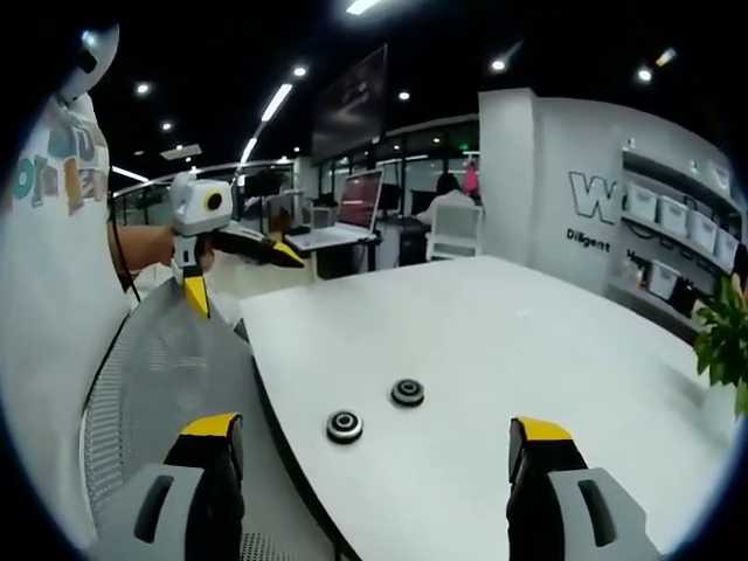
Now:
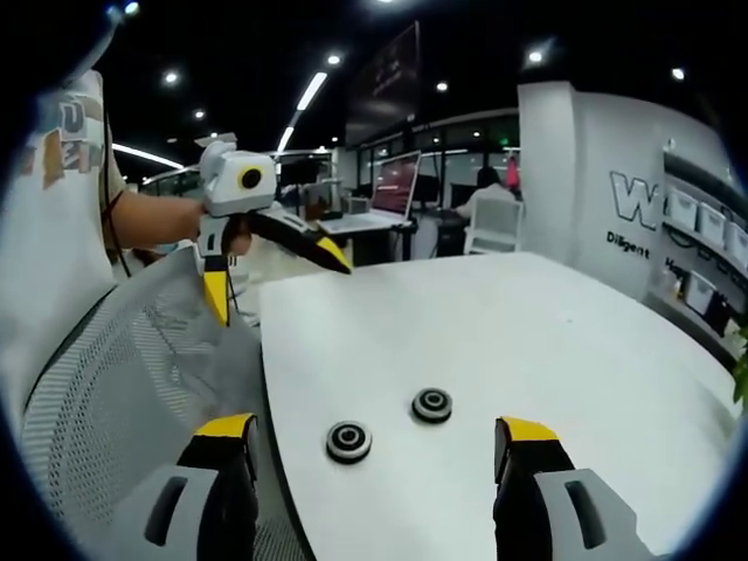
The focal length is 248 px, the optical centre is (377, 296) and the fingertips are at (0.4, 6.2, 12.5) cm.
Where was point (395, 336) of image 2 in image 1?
[369, 338]
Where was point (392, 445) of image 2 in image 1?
[377, 427]
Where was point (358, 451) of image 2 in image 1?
[353, 432]
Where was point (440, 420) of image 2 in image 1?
[415, 403]
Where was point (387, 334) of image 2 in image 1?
[362, 338]
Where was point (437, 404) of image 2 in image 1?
[412, 391]
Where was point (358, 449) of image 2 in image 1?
[353, 430]
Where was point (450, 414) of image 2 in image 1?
[423, 398]
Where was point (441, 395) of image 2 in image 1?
[414, 384]
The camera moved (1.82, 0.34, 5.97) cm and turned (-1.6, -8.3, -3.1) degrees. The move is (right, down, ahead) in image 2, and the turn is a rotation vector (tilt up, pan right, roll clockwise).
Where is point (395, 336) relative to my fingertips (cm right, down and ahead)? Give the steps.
Match in image 1: (369, 338)
Lens distortion: small
Corrected for the turn = (369, 338) rotated by (1.6, 8.3, 3.1) degrees = (403, 332)
Disparity in x = 403 − 395 = 8 px, too small to triangulate
Depth ≈ 39.0 cm
Right of the camera = (x − centre x) × depth ÷ focal length = (395 − 377) × 39.0 ÷ 248 = 2.8 cm
Down from the camera = (y − centre y) × depth ÷ focal length = (336 − 296) × 39.0 ÷ 248 = 6.3 cm
From the fingertips = (right, down, depth) − fingertips = (2.8, 6.3, 39.0) − (0.4, 6.2, 12.5) = (2.4, 0.1, 26.5) cm
If I closed now, would that point be between the fingertips? no
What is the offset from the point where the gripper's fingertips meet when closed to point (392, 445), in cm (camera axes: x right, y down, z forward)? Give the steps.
Match in image 1: (377, 427)
Lens distortion: too large to triangulate
Depth ≈ 21.1 cm
Right of the camera ≈ 1.5 cm
Down from the camera ≈ 14.6 cm
From the fingertips = (right, down, depth) − fingertips = (1.5, 14.6, 21.1) − (0.4, 6.2, 12.5) = (1.1, 8.4, 8.6) cm
If I closed now, would that point be between the fingertips? no
